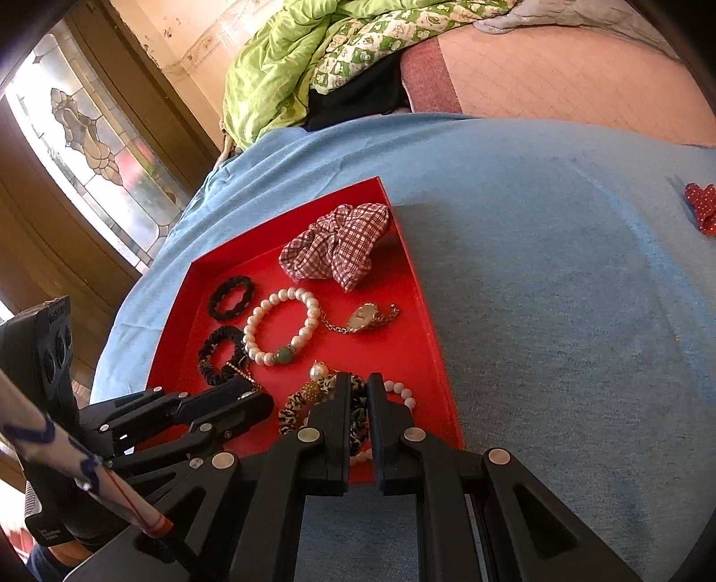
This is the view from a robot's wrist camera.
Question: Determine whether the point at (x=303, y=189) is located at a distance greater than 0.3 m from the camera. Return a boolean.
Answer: true

